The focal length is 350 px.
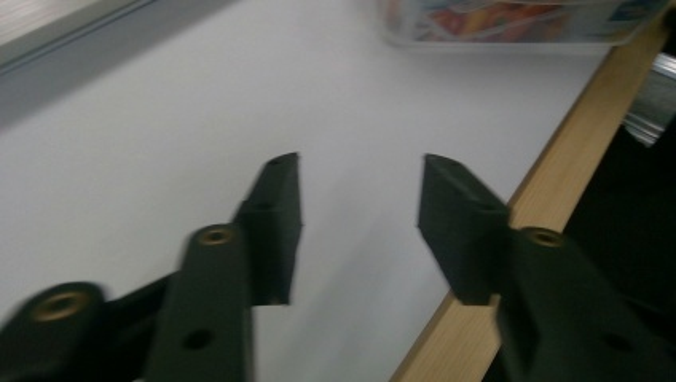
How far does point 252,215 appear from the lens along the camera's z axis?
8.1 cm

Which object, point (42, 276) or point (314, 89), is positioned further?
point (314, 89)

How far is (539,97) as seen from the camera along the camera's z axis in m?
0.226

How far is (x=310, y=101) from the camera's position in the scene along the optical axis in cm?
20.8

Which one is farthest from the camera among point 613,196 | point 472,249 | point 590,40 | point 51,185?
point 590,40

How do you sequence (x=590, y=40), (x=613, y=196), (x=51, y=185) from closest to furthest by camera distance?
(x=51, y=185) < (x=613, y=196) < (x=590, y=40)

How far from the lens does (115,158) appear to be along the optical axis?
0.585ft

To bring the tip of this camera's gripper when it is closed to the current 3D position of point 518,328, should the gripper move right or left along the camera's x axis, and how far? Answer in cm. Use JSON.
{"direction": "right", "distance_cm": 2.3}

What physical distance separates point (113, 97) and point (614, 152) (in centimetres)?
31.0

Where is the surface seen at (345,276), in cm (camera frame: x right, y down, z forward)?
(0.3, 3.8, 15.5)

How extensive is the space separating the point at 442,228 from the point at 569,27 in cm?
22.9

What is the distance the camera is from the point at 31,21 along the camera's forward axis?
205 millimetres

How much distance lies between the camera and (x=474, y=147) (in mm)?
199

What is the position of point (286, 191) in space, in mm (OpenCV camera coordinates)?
(-14, 0, 94)

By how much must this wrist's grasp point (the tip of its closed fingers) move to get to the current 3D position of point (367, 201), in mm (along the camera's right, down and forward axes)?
(5, 3, 64)

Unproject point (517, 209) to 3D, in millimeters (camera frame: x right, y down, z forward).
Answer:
(93, 9, 179)

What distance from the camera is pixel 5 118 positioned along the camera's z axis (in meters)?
0.186

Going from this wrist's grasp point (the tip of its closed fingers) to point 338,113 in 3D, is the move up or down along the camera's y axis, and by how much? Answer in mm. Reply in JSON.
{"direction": "up", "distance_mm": 48}

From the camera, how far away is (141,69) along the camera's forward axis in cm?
21.2

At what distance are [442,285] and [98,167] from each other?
7.03 inches

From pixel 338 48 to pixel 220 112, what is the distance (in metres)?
0.093

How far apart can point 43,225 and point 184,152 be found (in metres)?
0.069

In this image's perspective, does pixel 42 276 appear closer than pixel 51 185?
Yes

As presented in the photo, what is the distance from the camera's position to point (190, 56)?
22.2cm

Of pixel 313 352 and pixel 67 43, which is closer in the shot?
pixel 313 352

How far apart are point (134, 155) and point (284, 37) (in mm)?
125

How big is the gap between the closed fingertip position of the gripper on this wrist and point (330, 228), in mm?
58
